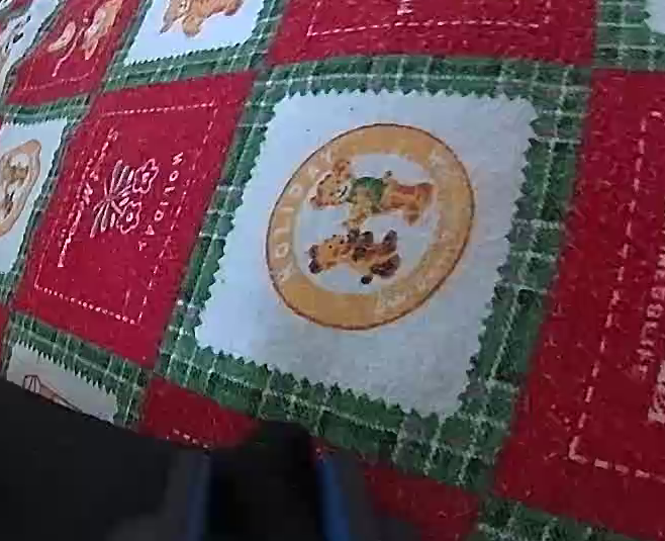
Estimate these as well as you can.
> How far away from the viewer does pixel (481, 306) sit, in mm? Just the number.
122
> Give the 3D distance separating pixel (432, 455) and pixel (292, 152). Answer in mm. Just the number.
84
> how far apart pixel (377, 325) and pixel (481, 306)
Answer in mm. Just the number.
23
> Quick one: depth of pixel (432, 455), in mm? Just the number.
117
> Pixel (292, 152) or pixel (377, 325), which one's closer?
pixel (377, 325)
> Estimate the distance that separates pixel (422, 188) and pixel (205, 373). Answer in mm. Just the number.
70
> Quick one: depth of pixel (205, 373), in mm? Just the number.
152
> How far away from the viewer does pixel (622, 196) sit, in mm? Just the number.
114
